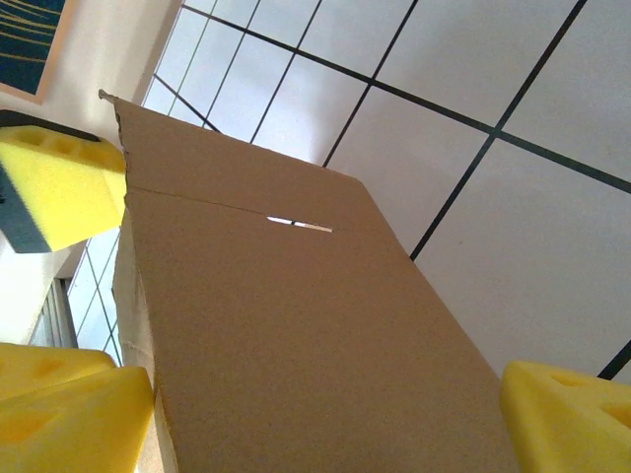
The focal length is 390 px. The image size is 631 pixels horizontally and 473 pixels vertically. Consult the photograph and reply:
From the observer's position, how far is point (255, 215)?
0.159m

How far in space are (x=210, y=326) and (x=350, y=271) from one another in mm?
77

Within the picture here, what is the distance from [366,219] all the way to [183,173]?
105mm

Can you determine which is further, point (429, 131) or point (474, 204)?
point (429, 131)

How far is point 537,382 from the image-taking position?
0.078 metres

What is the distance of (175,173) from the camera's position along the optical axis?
0.486 ft

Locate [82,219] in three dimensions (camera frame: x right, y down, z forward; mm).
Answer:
(-104, -10, 173)

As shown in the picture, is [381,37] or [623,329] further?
[381,37]

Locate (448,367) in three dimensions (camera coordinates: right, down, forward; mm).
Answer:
(55, 52, 161)

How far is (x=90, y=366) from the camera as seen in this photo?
10.0 cm

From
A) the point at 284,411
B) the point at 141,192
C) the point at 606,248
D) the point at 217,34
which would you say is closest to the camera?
the point at 284,411

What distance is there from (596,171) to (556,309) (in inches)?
2.43

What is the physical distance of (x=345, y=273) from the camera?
16.6 cm

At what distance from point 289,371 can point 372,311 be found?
5.6 cm

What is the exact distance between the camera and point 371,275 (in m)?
0.178

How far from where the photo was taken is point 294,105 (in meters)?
0.318

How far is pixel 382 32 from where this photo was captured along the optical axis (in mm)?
264

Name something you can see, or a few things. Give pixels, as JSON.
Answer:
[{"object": "short slit", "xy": [298, 224]}]
